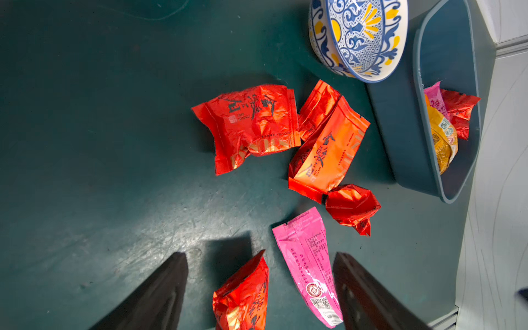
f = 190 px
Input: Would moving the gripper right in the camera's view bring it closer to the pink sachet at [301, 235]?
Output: yes
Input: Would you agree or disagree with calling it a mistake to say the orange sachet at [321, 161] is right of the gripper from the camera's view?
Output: disagree
